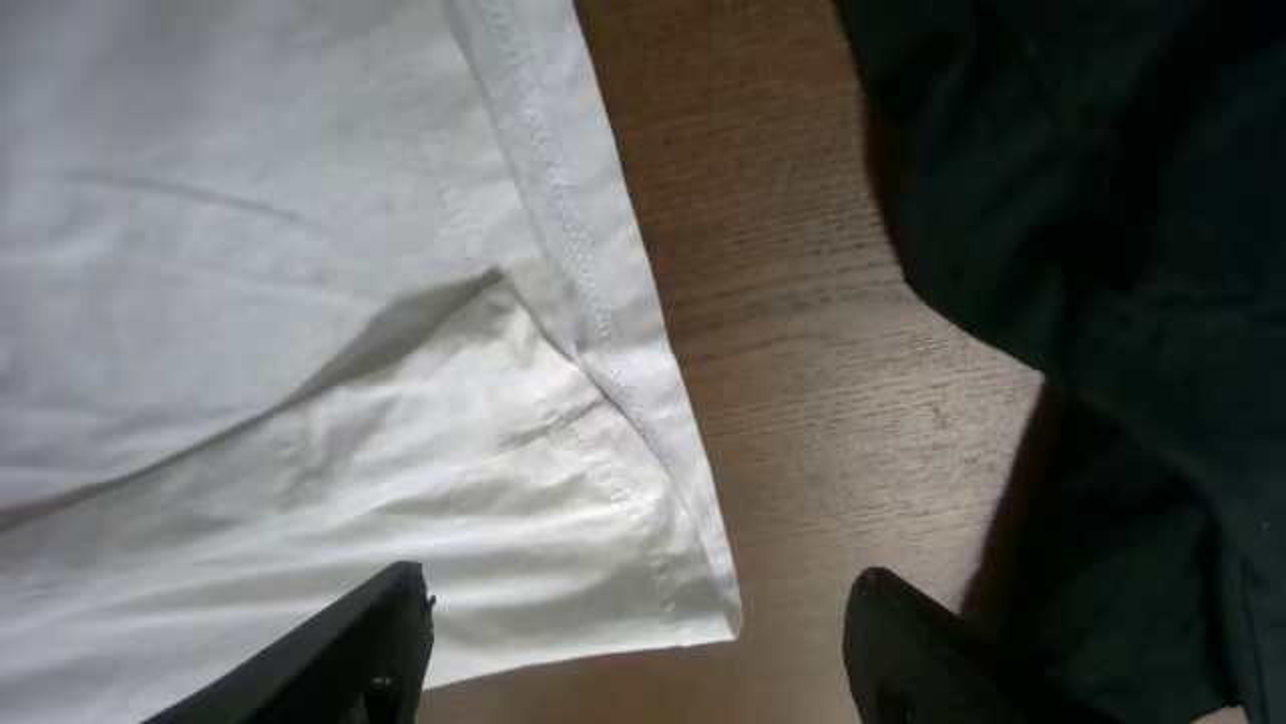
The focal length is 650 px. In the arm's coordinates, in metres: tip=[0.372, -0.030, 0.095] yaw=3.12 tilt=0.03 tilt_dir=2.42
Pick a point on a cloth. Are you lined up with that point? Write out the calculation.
Cloth: at (342, 379)
Where the gripper would land: (629, 322)
Gap right in the picture ≈ -0.087 m
Gap up in the picture ≈ -0.018 m
Picture right, in the arm's axes = (cos(yaw), sin(yaw)) = (cos(3.12), sin(3.12)) = (-1.000, 0.022)
Picture up, in the arm's axes = (-sin(yaw), cos(yaw)) = (-0.022, -1.000)
Move = gap right × picture right + gap up × picture up = -0.087 × (-1.000, 0.022) + (-0.018) × (-0.022, -1.000) = (0.087, 0.016) m
New position = tip + move = (0.372, -0.030) + (0.087, 0.016) = (0.459, -0.014) m
Length of the move = √(0.087² + 0.016²) = 0.088 m
Lined up (within 0.02 m)? 0.088 ≥ 0.02, so no
